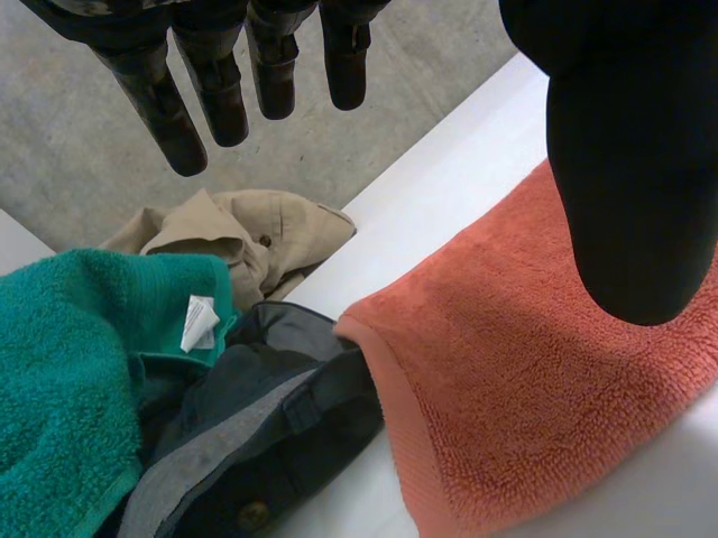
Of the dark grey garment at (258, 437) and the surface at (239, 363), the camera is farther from the surface at (239, 363).
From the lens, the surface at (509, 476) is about 16.2 cm away.
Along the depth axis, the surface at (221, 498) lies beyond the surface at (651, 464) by 6.7 cm.
